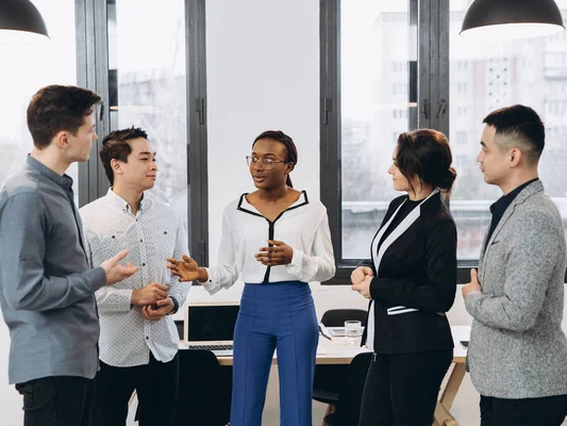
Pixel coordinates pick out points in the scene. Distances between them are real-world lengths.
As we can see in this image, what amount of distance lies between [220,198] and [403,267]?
2.11m

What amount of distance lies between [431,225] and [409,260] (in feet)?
0.47

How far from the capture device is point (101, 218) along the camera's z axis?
8.90 feet

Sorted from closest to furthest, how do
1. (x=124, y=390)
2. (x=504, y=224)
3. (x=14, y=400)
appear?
(x=504, y=224), (x=124, y=390), (x=14, y=400)

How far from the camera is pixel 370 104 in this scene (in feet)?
14.4

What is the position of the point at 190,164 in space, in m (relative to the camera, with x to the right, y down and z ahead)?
(-0.60, -0.31, 4.31)

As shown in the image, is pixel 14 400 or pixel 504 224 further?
pixel 14 400

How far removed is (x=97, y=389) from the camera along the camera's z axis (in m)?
2.57

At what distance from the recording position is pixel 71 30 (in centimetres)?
433

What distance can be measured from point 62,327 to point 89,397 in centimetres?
29

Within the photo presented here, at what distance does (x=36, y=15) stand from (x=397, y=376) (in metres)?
2.18

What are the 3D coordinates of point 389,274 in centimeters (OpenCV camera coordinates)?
(38, 22, 237)

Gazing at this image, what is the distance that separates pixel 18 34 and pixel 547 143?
10.7ft

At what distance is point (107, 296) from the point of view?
261cm

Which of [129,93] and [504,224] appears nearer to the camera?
[504,224]

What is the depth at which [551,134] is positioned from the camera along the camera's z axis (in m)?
4.39

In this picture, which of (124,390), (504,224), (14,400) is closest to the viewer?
(504,224)

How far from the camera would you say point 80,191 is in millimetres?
4329

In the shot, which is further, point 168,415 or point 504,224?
point 168,415

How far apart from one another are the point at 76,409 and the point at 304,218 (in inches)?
47.4

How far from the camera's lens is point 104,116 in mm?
4298

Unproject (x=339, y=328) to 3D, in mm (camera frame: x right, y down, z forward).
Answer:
(326, 667, 3851)

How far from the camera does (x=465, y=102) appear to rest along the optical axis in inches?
172
